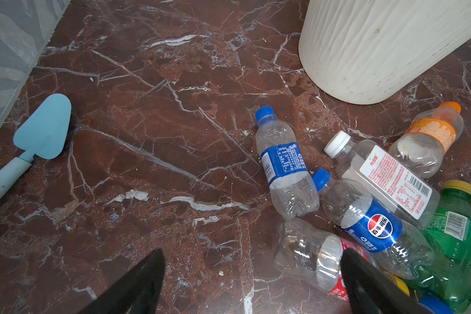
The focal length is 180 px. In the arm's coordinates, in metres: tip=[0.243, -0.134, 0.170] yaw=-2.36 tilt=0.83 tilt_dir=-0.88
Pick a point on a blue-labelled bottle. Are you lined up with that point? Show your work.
Blue-labelled bottle: pixel (295, 196)
Spot straight below the gripper: (239, 242)
Error right in the image ≈ 0.063 m
Error up in the image ≈ 0.049 m
Image right, in the arm's axes = (cos(yaw), sin(yaw)) = (cos(-2.36), sin(-2.36)) = (-0.710, -0.704)
Image up, in the arm's axes = (-sin(yaw), cos(yaw)) = (0.704, -0.710)
Move = error right × image right + error up × image up = 0.063 × (-0.710, -0.704) + 0.049 × (0.704, -0.710) = (-0.010, -0.079) m
New position = tip + move = (0.243, -0.134) + (-0.010, -0.079) = (0.233, -0.213) m
Distance to move = √((-0.010)² + (-0.079)²) = 0.080 m
Lined up (within 0.02 m)? 0.080 ≥ 0.02, so no
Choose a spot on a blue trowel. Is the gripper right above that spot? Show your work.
Blue trowel: pixel (45, 136)
Spot straight below the gripper: (239, 242)
Error right in the image ≈ -0.286 m
Error up in the image ≈ 0.136 m
Image right, in the arm's axes = (cos(yaw), sin(yaw)) = (cos(-2.36), sin(-2.36)) = (-0.710, -0.704)
Image up, in the arm's axes = (-sin(yaw), cos(yaw)) = (0.704, -0.710)
Move = error right × image right + error up × image up = -0.286 × (-0.710, -0.704) + 0.136 × (0.704, -0.710) = (0.299, 0.105) m
New position = tip + move = (0.243, -0.134) + (0.299, 0.105) = (0.542, -0.029) m
Distance to move = √(0.299² + 0.105²) = 0.317 m
Lined up (within 0.02 m)? 0.317 ≥ 0.02, so no
